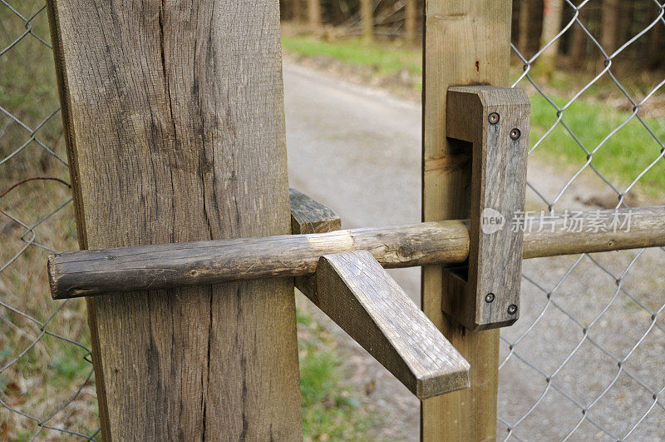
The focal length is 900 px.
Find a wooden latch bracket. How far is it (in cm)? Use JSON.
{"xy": [490, 202], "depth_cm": 88.6}
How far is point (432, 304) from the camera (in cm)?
96.4
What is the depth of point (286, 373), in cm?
93.0
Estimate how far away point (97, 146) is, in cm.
83.6
